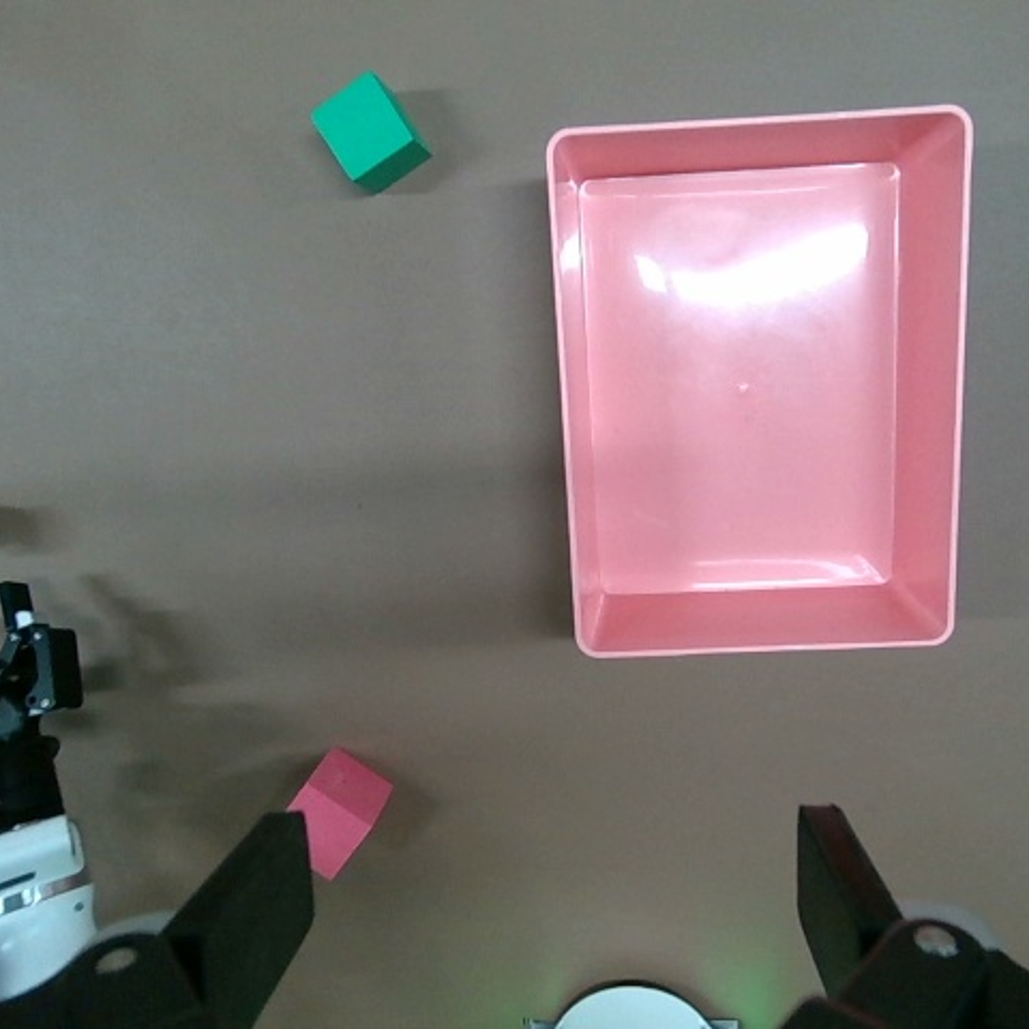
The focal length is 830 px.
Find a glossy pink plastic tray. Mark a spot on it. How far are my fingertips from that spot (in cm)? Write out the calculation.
Where the fingertips would meet: pixel (554, 819), depth ≈ 16.4 cm
Glossy pink plastic tray: pixel (759, 273), depth ≈ 57.6 cm
Forward = object depth − fingertip depth = 57.6 − 16.4 = 41.2 cm
Right of the fingertips ≈ 11.6 cm
Down from the fingertips ≈ -23.0 cm
Distance = √(forward² + right² + down²) = √(41.2² + 11.6² + (-23.0)²) = 48.6 cm
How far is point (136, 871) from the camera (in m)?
0.71
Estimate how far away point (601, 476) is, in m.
0.61
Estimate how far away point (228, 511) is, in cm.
63.2
